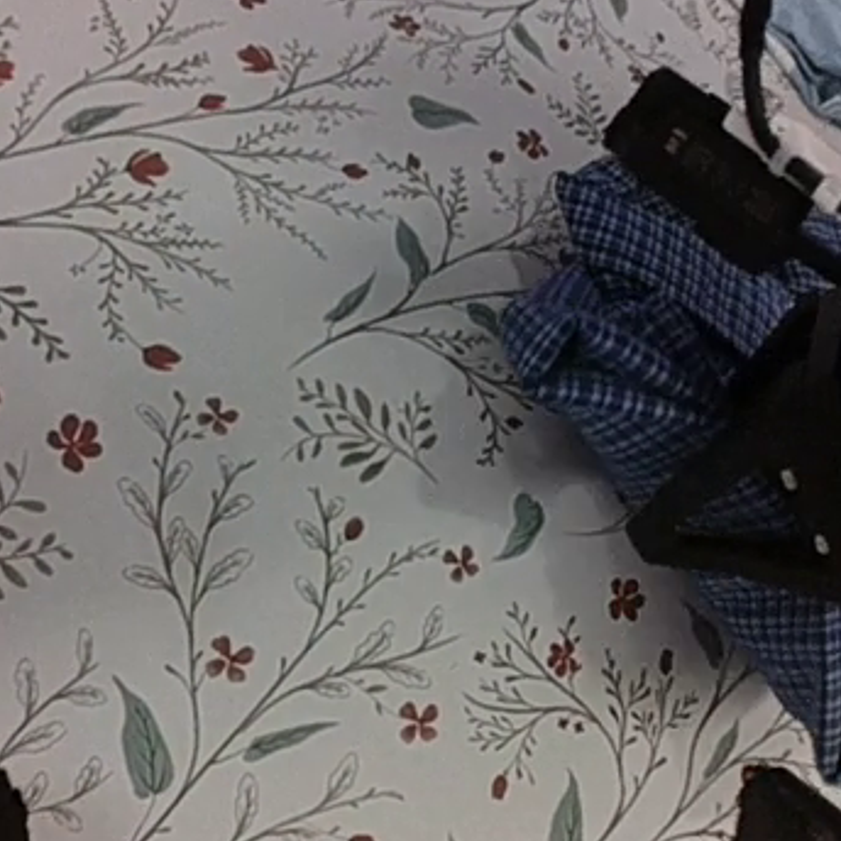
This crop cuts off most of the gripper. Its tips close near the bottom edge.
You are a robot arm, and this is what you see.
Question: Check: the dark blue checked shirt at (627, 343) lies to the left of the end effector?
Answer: no

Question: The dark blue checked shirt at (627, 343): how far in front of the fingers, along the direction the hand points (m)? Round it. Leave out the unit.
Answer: 0.18

